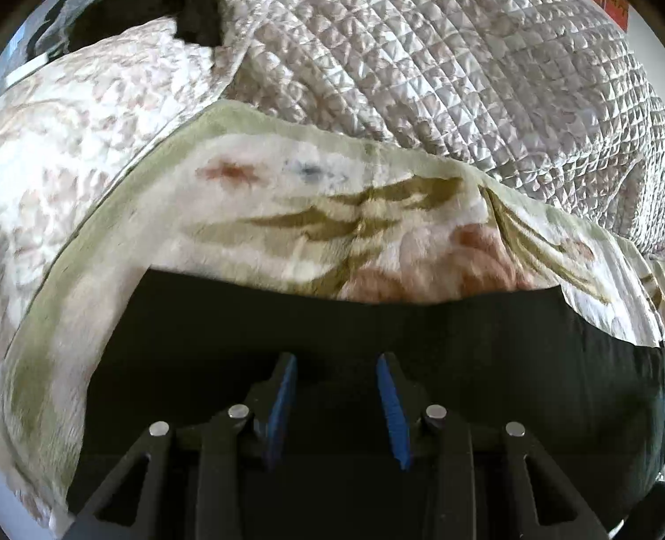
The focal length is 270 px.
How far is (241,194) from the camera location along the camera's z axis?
0.215m

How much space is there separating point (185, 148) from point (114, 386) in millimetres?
235

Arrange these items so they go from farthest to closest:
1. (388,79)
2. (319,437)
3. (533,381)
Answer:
1. (388,79)
2. (533,381)
3. (319,437)

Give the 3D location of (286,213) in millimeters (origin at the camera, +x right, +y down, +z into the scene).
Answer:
(-37, -45, 211)

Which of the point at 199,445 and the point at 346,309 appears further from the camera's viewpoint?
the point at 346,309

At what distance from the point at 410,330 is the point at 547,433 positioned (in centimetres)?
11.7

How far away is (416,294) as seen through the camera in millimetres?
186

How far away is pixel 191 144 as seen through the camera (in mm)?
241

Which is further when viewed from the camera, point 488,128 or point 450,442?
point 488,128

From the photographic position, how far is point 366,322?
15.3 cm

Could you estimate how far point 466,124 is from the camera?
0.341m

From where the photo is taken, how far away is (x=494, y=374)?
13.4 centimetres

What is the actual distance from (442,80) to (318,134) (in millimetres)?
209

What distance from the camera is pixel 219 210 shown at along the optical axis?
0.639 ft

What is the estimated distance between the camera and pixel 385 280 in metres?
0.191

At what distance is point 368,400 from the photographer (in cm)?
12.1

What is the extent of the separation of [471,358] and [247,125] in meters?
0.348

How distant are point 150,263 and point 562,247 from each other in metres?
0.464

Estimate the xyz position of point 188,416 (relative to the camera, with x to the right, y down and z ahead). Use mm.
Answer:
(-67, 67, 100)

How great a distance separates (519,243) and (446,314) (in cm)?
18.2

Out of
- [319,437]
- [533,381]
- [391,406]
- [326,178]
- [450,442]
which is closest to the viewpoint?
[450,442]

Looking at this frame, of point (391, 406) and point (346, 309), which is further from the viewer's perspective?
point (346, 309)

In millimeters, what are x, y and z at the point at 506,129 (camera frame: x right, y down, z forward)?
(278, -233, 330)
